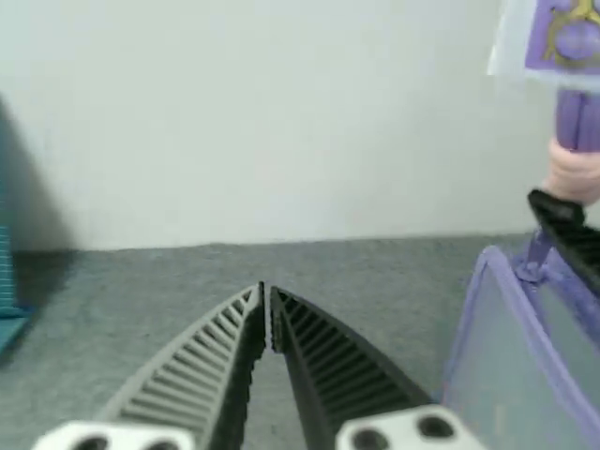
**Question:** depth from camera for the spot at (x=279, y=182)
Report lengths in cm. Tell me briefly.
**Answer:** That's 47.7 cm.

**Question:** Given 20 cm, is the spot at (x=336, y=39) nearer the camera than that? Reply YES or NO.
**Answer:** NO

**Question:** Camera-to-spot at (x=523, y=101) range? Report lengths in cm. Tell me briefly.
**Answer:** 42.8 cm from the camera.

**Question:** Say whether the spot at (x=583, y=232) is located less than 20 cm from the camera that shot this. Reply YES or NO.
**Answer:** YES

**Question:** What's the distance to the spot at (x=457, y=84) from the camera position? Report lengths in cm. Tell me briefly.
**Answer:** Its depth is about 41.4 cm.

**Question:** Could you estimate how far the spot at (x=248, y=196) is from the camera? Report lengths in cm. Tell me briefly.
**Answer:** I'd estimate 48.8 cm.

